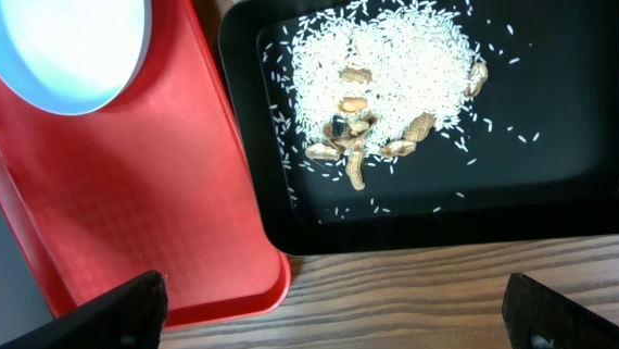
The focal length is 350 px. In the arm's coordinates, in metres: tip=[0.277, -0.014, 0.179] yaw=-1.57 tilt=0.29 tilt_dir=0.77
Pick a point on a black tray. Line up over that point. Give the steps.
Black tray: pixel (588, 182)
Spot straight below the gripper: (383, 153)
Offset right in the picture ~ 0.143 m
Offset up in the picture ~ -0.013 m
Picture right, in the arm's axes = (cos(yaw), sin(yaw)) = (cos(-1.57), sin(-1.57)) = (0.001, -1.000)
Picture up, in the arm's axes = (-sin(yaw), cos(yaw)) = (1.000, 0.001)
Move = offset right * picture right + offset up * picture up = 0.143 * (0.001, -1.000) + (-0.013) * (1.000, 0.001) = (-0.013, -0.143) m
New position = tip + move = (0.277, -0.014) + (-0.013, -0.143) = (0.264, -0.157) m
Distance to move = sqrt((-0.013)**2 + (-0.143)**2) = 0.144 m
Lined up already (within 0.02 m)? 0.144 >= 0.02, so no
